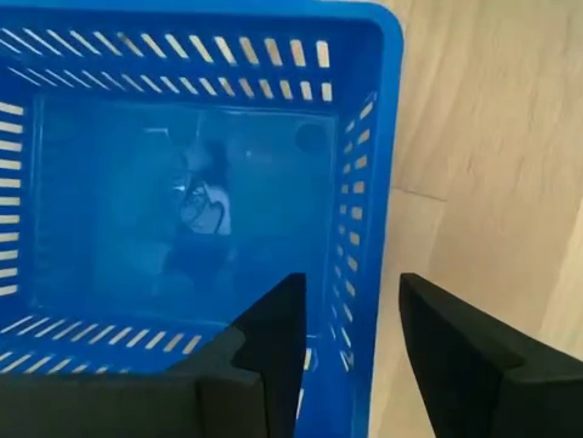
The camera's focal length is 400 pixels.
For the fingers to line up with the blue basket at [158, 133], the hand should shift 7.6 cm left.
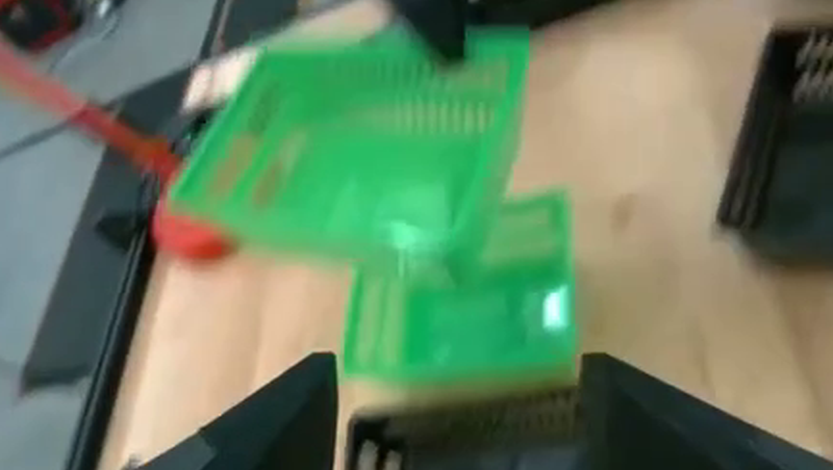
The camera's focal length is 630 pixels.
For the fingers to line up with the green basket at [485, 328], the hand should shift 4.1 cm right.
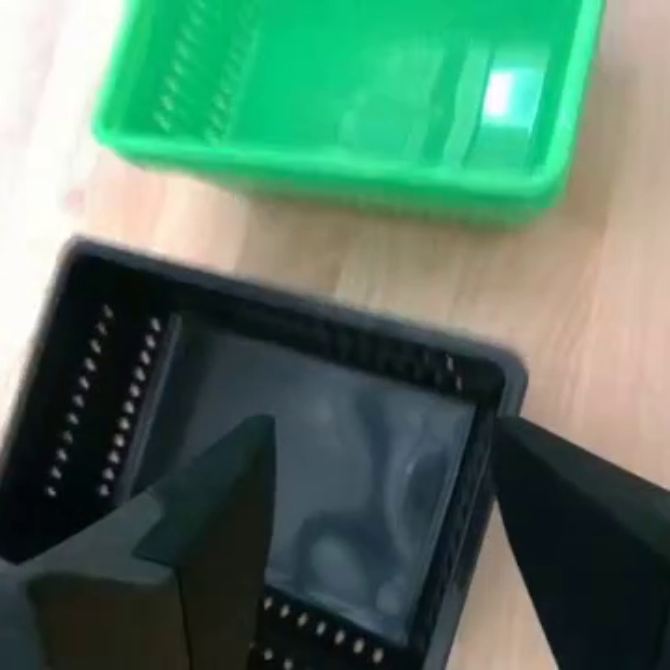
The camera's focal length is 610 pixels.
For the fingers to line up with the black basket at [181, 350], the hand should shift 7.2 cm left.
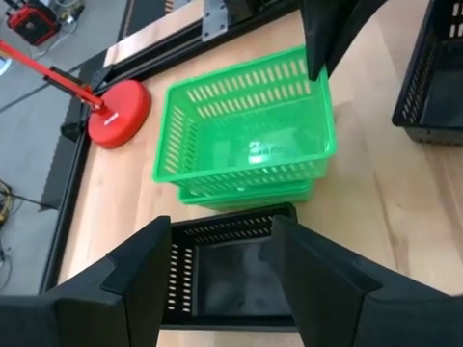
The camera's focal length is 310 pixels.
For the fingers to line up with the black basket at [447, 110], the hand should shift 24.9 cm right.
